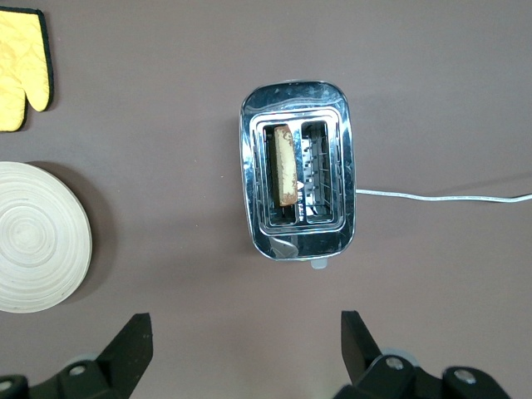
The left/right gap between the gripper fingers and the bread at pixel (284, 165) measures 34 mm right.
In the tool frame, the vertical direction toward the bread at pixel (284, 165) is up.
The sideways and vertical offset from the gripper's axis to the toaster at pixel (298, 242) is 55 mm right and 32 mm down.
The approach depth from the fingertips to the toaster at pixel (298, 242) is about 286 mm.
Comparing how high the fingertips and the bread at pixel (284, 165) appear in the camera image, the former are lower.
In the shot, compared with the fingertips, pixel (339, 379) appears lower.
